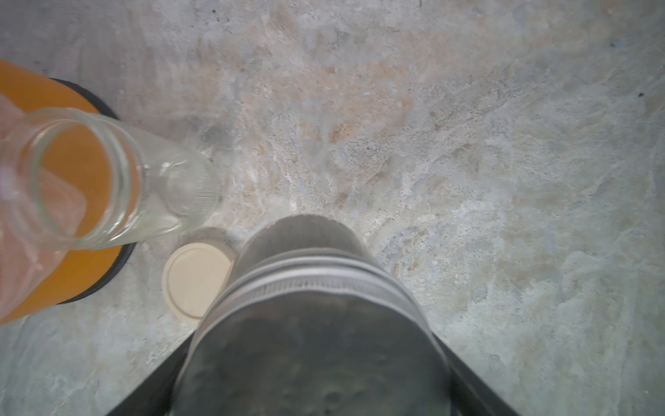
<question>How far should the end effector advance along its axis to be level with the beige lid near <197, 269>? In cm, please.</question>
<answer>roughly 12.5 centimeters</answer>
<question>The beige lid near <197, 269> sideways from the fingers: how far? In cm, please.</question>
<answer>left by 12.6 centimeters</answer>
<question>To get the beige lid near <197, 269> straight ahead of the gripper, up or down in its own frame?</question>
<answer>down</answer>
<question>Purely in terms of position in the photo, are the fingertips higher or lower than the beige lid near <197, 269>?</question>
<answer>lower</answer>
